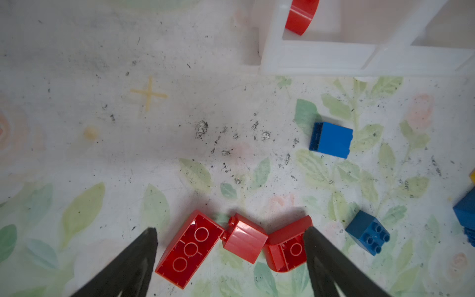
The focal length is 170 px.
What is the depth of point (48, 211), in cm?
15.0
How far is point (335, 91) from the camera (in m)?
0.192
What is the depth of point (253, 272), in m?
0.187
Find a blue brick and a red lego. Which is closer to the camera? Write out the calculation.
Blue brick: at (365, 228), depth ≈ 19.0 cm
Red lego: at (197, 237), depth ≈ 15.6 cm
Comparison: 15.6 < 19.0
Answer: red lego
